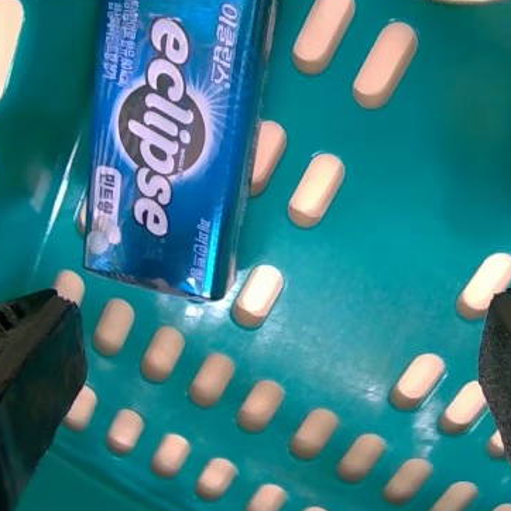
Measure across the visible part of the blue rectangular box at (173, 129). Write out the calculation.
Actual span ~ 4.0 cm
Endpoints: (94, 117), (254, 142)
Apparent span = sqrt((254 - 94)**2 + (142 - 117)**2) = 162 px
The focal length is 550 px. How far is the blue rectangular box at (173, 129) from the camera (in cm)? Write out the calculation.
Distance from the camera = focal length * actual span / apparent span = 550 * 4.0 / 162 = 13.6 cm
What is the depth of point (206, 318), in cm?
17.4
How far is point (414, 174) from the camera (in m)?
0.151
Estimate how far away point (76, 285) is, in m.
0.176
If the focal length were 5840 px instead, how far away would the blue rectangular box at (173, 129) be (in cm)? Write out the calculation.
Distance from the camera = focal length * actual span / apparent span = 5840 * 4.0 / 162 = 144.2 cm
